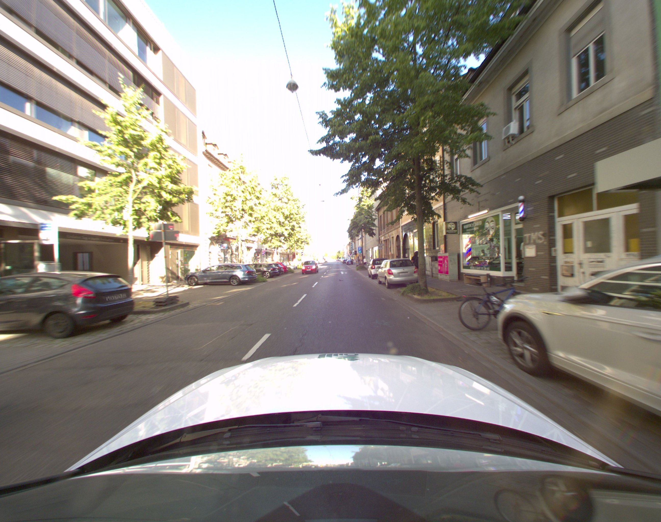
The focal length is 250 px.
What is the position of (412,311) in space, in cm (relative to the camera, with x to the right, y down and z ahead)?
(225, 150, 720)

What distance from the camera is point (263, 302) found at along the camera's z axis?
905 cm

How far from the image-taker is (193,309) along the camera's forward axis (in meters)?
8.61

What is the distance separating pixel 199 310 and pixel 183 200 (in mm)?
4450

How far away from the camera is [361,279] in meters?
19.0

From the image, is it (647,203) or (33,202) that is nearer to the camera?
(647,203)

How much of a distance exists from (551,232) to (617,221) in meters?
1.68

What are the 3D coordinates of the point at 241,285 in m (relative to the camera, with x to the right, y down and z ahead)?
(-6.05, 1.67, 15.95)

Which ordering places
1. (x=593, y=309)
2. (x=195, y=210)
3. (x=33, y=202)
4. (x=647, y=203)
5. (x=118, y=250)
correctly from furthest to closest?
1. (x=195, y=210)
2. (x=118, y=250)
3. (x=33, y=202)
4. (x=647, y=203)
5. (x=593, y=309)

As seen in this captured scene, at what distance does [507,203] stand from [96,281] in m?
13.1

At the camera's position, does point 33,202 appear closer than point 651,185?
No

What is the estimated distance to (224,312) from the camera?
774 cm

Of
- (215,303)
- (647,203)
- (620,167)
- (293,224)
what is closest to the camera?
(620,167)

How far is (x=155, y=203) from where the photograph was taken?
8692mm

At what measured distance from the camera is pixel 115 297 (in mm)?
6266

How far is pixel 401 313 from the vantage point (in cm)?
698

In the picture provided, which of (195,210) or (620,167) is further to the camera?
(195,210)

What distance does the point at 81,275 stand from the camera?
5.99m

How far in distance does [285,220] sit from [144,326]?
2356 centimetres

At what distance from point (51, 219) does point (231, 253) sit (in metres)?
19.5

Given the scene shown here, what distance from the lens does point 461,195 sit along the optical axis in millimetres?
13107

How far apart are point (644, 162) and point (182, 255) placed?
77.3ft

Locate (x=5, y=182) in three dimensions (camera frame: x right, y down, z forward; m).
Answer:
(-12.62, -2.91, 9.47)
